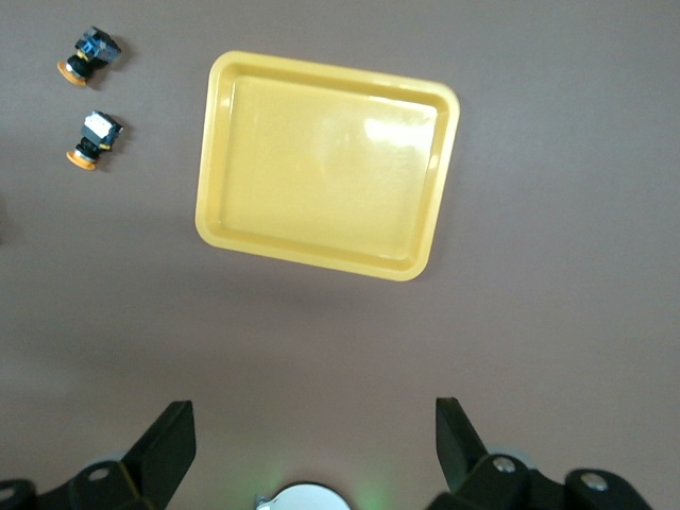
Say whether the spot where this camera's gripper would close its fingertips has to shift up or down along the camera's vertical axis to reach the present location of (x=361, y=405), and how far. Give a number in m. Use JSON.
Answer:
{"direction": "down", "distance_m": 0.173}

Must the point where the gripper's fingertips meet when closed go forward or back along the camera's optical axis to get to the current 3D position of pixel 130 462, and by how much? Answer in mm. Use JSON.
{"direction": "back", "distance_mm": 50}

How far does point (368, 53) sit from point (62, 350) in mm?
669

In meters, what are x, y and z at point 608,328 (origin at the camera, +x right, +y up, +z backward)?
(0.380, -0.103, -0.582)

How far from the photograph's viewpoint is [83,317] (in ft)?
2.167

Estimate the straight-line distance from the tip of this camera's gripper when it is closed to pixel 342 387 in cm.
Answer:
49.7

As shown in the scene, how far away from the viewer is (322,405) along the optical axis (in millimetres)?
650

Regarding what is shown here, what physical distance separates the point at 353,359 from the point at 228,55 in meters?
0.461

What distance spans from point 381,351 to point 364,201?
22.6 cm

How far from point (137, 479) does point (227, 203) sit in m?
0.523

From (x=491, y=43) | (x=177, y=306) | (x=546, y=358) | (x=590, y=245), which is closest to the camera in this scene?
(x=491, y=43)

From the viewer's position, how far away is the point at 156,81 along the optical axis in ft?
1.893

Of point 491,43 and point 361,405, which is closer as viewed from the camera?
point 491,43

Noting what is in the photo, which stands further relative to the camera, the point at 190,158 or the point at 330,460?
the point at 330,460

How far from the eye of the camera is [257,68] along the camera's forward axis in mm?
543

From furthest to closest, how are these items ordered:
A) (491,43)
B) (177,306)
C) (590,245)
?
1. (177,306)
2. (590,245)
3. (491,43)

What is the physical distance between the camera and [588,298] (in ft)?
1.892

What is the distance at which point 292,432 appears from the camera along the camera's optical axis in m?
0.665

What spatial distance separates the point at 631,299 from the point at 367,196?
0.398 metres

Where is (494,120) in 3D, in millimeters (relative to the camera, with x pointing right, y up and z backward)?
(202, 181, -544)

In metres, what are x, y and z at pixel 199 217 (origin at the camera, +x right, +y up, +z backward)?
(-0.203, 0.056, -0.582)

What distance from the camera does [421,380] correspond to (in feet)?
2.052

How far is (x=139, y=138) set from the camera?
1.954 ft

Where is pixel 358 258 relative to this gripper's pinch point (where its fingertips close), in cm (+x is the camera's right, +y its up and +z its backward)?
(3.4, 5.7, -42.4)

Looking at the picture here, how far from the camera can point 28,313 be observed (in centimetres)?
66.9

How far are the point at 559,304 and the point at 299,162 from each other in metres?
0.422

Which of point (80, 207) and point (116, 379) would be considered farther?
point (116, 379)
